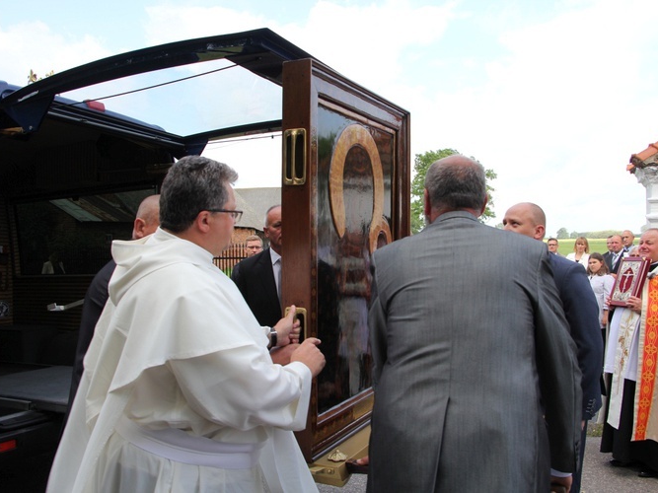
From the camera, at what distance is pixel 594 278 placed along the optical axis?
26.0 feet

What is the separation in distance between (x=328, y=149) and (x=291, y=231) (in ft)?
1.39

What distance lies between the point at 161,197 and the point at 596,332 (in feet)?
7.38

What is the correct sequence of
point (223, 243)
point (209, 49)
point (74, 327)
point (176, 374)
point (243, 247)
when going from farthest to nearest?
point (243, 247) > point (74, 327) > point (209, 49) > point (223, 243) > point (176, 374)

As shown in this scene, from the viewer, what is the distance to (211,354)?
5.46 feet

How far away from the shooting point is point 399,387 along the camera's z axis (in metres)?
1.93

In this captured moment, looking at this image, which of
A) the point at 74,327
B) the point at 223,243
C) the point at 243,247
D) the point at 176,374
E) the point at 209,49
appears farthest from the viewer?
the point at 243,247

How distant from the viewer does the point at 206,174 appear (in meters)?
1.92

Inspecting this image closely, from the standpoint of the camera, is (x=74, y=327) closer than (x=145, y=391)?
No

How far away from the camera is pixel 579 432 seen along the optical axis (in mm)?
2138

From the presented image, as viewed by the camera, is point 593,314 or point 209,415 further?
point 593,314

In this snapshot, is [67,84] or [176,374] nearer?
[176,374]

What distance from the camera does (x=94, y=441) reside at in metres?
1.80

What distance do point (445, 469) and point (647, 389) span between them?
407 cm

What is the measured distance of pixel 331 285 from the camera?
2.61 m

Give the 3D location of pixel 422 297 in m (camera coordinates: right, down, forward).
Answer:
(0.31, 0.17, 1.95)

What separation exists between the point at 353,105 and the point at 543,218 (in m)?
1.35

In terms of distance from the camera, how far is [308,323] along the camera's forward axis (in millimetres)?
2375

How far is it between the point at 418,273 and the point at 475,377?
388 mm

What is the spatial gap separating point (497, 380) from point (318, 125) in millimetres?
1253

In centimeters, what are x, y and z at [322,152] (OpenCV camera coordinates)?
(-3, -40, 248)

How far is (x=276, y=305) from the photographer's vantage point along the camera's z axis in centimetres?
377

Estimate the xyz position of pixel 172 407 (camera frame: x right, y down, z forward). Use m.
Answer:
(-0.47, 0.48, 1.76)
